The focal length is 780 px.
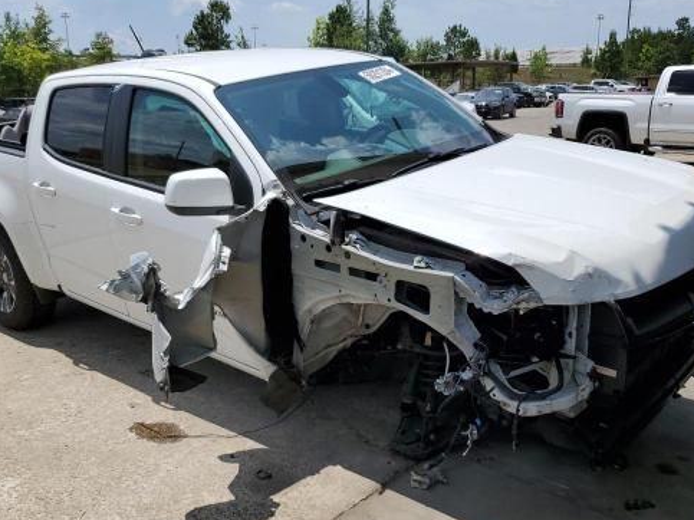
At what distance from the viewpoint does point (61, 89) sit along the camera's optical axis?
5.09 m

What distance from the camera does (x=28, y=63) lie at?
48037mm

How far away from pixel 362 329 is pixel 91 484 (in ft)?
4.99

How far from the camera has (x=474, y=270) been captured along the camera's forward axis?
297 centimetres

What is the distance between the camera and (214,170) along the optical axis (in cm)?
347

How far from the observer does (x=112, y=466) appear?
3.87 meters

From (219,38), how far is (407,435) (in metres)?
61.8

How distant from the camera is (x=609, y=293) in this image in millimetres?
2805

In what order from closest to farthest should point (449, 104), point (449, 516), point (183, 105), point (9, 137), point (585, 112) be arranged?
point (449, 516) → point (183, 105) → point (449, 104) → point (9, 137) → point (585, 112)

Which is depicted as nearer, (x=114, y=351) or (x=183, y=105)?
(x=183, y=105)

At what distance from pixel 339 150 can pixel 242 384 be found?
1699 millimetres

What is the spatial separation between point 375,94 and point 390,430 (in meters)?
1.87

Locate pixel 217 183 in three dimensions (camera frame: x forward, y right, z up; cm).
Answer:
(339, -56, 33)

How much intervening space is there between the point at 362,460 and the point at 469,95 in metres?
41.7

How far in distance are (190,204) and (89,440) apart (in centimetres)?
161

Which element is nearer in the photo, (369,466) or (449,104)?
(369,466)

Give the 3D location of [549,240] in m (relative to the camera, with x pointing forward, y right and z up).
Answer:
(2.91, 0.76, 0.07)

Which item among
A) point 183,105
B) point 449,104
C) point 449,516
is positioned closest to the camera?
point 449,516

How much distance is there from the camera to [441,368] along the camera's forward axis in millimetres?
3659

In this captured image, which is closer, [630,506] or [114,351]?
[630,506]

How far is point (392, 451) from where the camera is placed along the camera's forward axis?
3885 millimetres

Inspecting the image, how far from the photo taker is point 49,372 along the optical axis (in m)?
5.07

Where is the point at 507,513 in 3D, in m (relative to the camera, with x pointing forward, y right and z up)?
(3.35, 0.70, -1.10)
